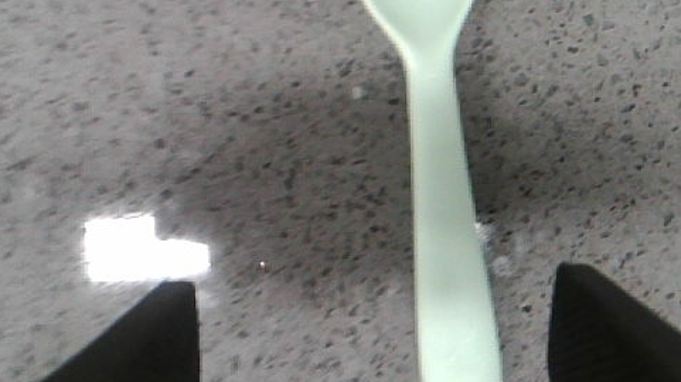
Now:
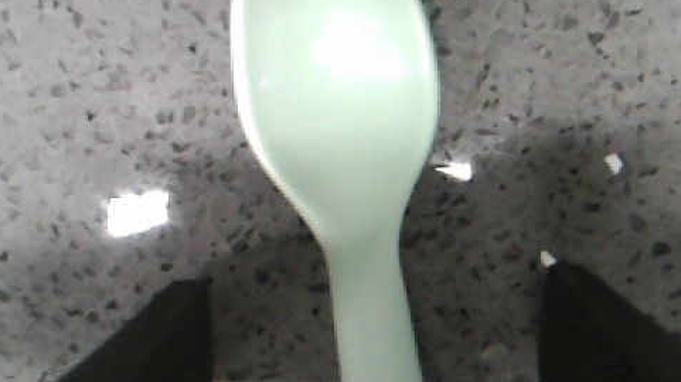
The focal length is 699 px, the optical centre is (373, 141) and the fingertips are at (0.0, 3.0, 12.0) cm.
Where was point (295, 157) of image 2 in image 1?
[388, 1]
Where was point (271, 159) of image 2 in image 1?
[372, 0]
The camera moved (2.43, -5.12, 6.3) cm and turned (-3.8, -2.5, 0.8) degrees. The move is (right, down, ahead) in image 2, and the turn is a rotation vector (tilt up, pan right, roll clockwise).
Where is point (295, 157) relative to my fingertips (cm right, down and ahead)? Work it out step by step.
Same point in image 1: (388, 1)
Lens distortion: small
With the camera's turn undone = (388, 1) rotated by (3.8, 2.5, -0.8) degrees = (417, -49)
Disparity in y = -49 − 157 = -206 px
Pixels from centre = -49 − 141 = -190 px
Depth = (focal length × move down − pixels from centre × move ahead) ÷ disparity = (699 × (-5.12) − (-190) × 6.3) ÷ (-206) = (-3578.88 − (-1197)) ÷ (-206) = -2381.88 ÷ (-206) = 11.6 cm
Right of the camera = (x − centre x) × depth ÷ focal length = (295 − 373) × 11.6 ÷ 699 = -1.3 cm
Down from the camera = (y − centre y) × depth ÷ focal length = (157 − 141) × 11.6 ÷ 699 = 0.3 cm
Offset = (right, down, depth) − fingertips = (-1.3, 0.3, 11.6) − (0.0, 3.0, 12.0) = (-1.3, -2.7, -0.4) cm
Is that point where the fingertips would close? no
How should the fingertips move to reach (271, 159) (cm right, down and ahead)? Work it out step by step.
Same point in image 1: (372, 0)
Lens distortion: small
With the camera's turn undone = (372, 0) rotated by (3.8, 2.5, -0.8) degrees = (400, -49)
Disparity in y = -49 − 159 = -208 px
Pixels from centre = -49 − 141 = -190 px
Depth = (focal length × move down − pixels from centre × move ahead) ÷ disparity = (699 × (-5.12) − (-190) × 6.3) ÷ (-208) = (-3578.88 − (-1197)) ÷ (-208) = -2381.88 ÷ (-208) = 11.5 cm
Right of the camera = (x − centre x) × depth ÷ focal length = (271 − 373) × 11.5 ÷ 699 = -1.7 cm
Down from the camera = (y − centre y) × depth ÷ focal length = (159 − 141) × 11.5 ÷ 699 = 0.3 cm
Offset = (right, down, depth) − fingertips = (-1.7, 0.3, 11.5) − (0.0, 3.0, 12.0) = (-1.7, -2.7, -0.5) cm
Is that point where the fingertips would close? no
